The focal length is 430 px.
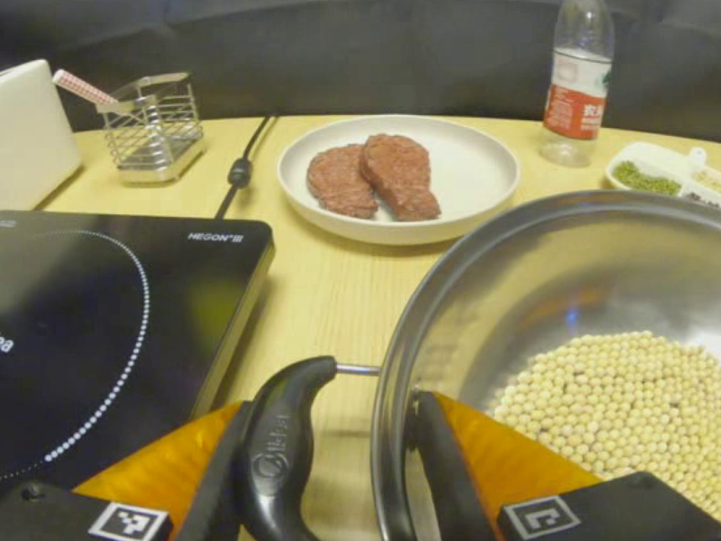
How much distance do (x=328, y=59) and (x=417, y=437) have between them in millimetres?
508

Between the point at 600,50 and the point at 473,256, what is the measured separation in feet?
1.021

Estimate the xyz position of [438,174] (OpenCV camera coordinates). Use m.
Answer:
(0.075, -0.102, 0.382)

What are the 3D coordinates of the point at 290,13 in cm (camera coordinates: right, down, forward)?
(-8.2, -36.3, 42.4)

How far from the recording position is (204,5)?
409 mm

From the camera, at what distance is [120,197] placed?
1.268 ft

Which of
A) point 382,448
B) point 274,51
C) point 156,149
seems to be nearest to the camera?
point 382,448

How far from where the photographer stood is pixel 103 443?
0.132 metres

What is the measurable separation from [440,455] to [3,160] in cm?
47.4

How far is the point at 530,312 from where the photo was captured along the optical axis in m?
0.217

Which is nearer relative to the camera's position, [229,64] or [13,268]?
[13,268]

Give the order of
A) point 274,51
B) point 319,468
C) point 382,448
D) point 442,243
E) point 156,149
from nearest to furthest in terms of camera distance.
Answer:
point 382,448
point 319,468
point 442,243
point 156,149
point 274,51

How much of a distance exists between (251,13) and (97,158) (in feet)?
0.999

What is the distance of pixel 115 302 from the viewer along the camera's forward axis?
0.193 m

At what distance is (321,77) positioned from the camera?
0.490 m

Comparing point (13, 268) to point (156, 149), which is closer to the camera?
point (13, 268)

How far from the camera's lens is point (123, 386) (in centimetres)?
15.6

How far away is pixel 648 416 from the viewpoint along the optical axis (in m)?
0.179

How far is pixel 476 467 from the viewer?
0.100 metres

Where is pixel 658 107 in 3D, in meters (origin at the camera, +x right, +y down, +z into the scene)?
(0.443, -0.248, 0.448)

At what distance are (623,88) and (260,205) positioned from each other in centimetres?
51.0

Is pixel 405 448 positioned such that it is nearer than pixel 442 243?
Yes

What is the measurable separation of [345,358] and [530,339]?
10.7 cm
